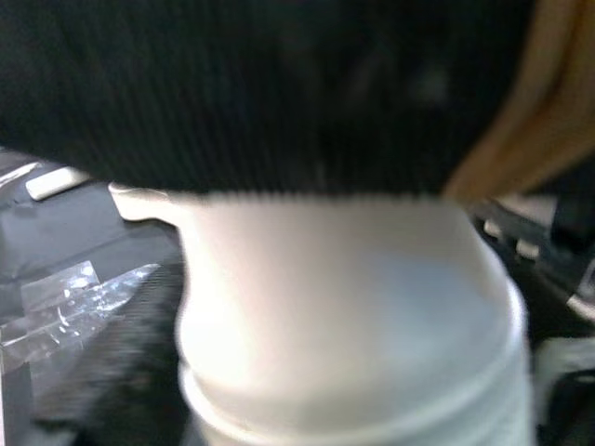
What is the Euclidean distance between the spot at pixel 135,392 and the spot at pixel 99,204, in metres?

0.476 m

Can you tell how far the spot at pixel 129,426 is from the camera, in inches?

2.1 in

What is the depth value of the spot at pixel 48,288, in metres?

0.329 m

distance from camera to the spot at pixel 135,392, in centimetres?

5.6 cm

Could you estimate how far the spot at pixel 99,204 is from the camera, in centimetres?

47.2 cm

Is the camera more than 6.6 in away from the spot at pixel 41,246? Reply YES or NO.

YES

